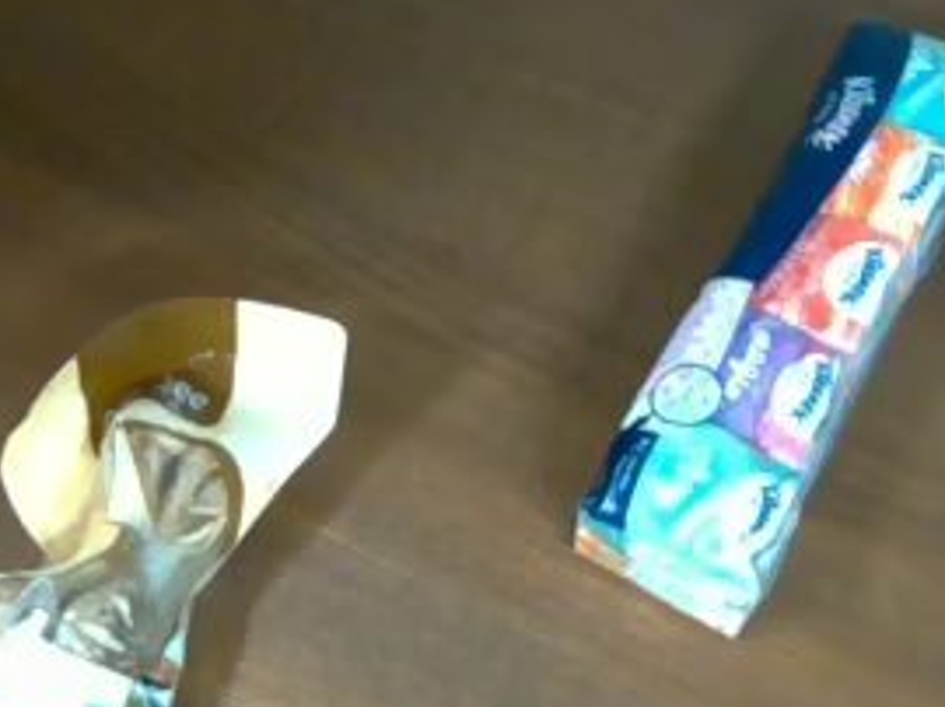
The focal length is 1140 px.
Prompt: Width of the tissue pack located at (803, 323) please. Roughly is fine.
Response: Approximately 6 centimeters

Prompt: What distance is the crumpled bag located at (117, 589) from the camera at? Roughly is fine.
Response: Approximately 42 centimeters

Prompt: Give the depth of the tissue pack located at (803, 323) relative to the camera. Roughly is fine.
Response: Approximately 43 centimeters

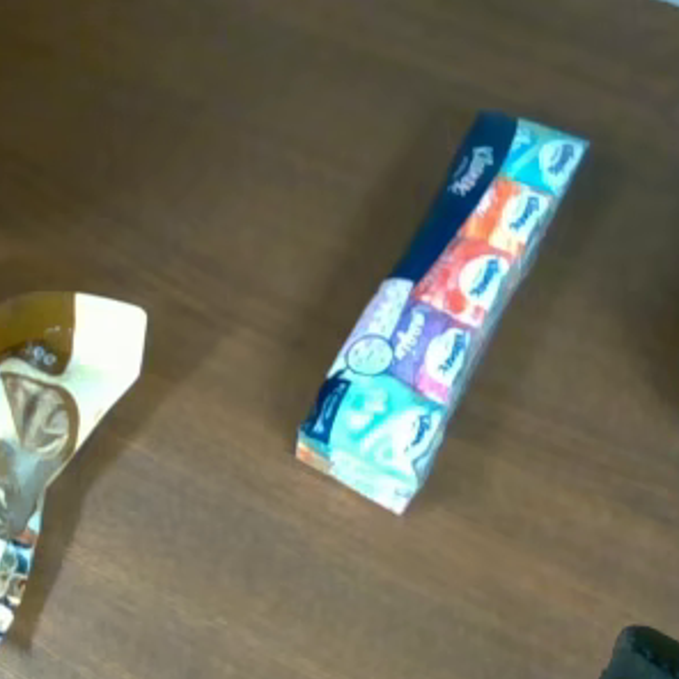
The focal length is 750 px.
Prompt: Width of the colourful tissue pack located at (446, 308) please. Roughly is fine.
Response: Approximately 7 centimeters

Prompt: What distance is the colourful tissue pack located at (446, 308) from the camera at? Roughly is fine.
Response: Approximately 43 centimeters

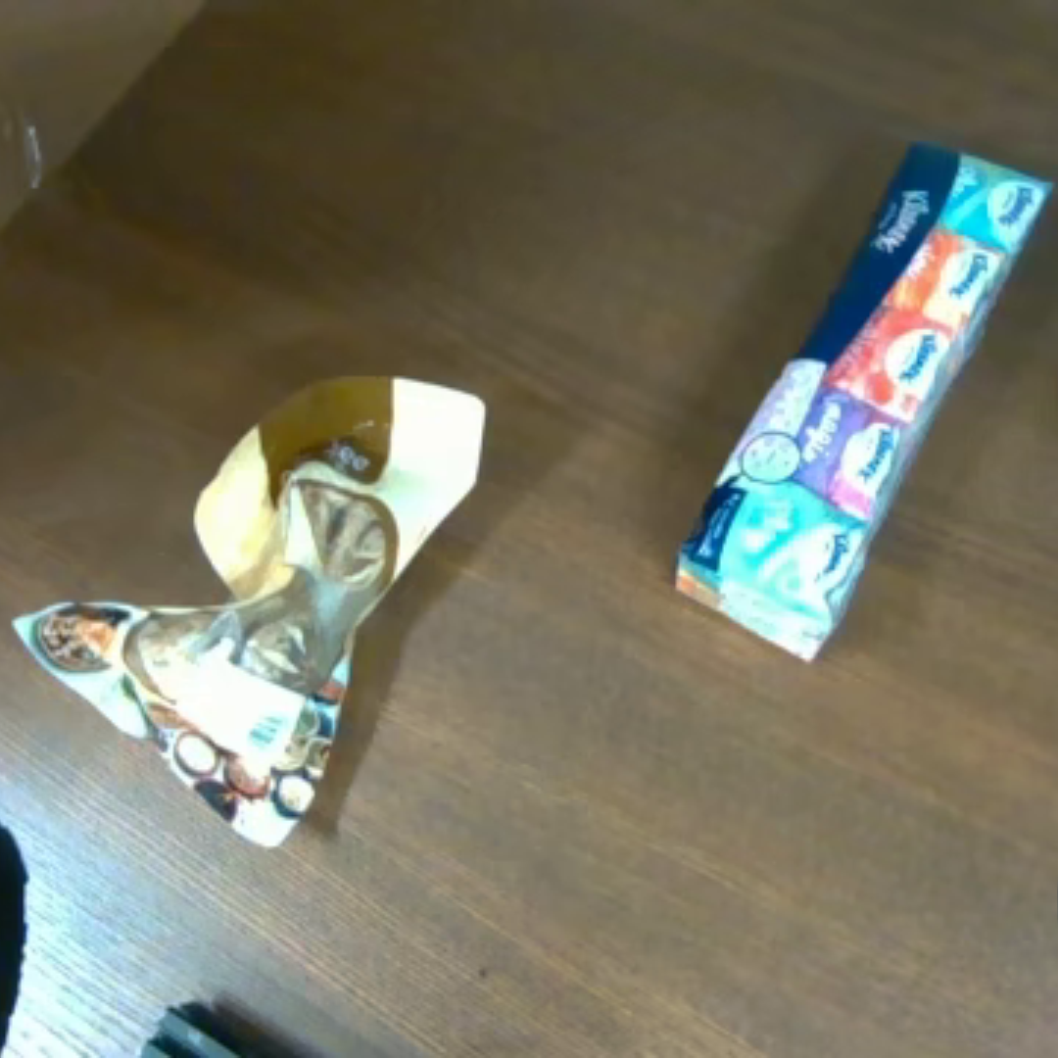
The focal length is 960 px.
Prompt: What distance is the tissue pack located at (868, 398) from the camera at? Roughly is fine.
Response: Approximately 43 centimeters

